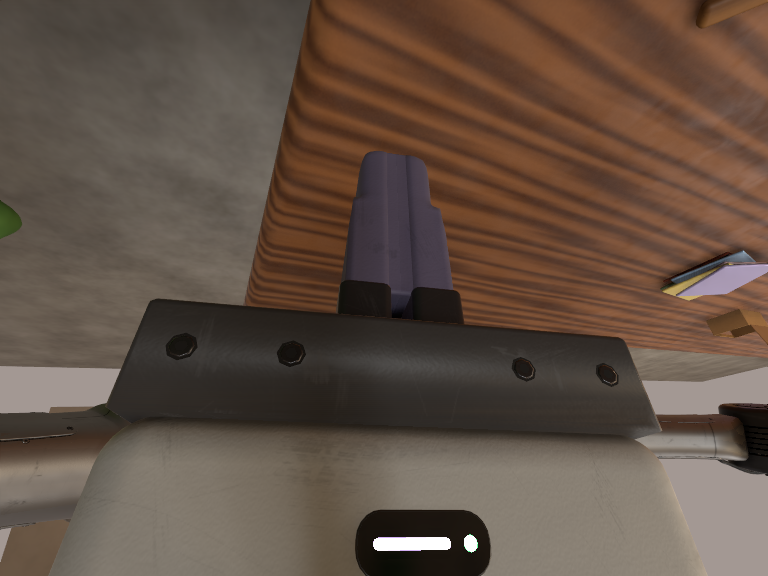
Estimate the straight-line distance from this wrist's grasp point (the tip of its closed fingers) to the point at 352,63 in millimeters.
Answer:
284

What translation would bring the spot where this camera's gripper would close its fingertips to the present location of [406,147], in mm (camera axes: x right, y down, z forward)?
(27, -138, 310)

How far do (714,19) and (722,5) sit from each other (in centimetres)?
1.1

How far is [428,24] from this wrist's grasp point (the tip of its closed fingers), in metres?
0.28

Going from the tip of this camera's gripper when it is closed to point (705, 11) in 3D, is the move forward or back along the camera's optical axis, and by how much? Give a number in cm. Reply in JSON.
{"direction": "forward", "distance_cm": 19.4}

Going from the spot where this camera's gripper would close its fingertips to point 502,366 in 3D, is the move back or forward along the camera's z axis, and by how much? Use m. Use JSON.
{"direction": "back", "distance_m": 0.059}

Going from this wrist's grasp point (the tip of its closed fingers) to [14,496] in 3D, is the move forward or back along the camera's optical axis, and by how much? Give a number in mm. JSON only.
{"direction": "forward", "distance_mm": 98}

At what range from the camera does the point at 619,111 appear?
0.42 m

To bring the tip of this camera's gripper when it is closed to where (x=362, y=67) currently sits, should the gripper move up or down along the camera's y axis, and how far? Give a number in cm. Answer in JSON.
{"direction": "up", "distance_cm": 18.0}

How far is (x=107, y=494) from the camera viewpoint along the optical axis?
0.156 feet

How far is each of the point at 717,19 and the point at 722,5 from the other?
12 mm

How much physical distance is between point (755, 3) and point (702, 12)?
41 mm

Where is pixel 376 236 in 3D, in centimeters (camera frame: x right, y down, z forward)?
(-0.2, -1.3, 9.0)

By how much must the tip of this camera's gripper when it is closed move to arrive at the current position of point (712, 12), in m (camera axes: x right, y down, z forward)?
(0.289, -0.211, 0.193)

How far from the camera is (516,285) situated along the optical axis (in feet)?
2.62

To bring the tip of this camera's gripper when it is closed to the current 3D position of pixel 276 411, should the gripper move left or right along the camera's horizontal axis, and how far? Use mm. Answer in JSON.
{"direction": "left", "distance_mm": 17}

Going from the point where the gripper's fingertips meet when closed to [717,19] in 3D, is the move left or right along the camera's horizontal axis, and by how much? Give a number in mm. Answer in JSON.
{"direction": "right", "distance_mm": 299}

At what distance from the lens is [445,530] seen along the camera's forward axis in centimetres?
5.1

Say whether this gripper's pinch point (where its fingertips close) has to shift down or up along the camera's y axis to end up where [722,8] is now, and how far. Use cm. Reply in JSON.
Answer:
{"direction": "up", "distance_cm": 21.3}

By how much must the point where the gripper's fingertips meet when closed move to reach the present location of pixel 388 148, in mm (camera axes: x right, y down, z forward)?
(5, -136, 309)
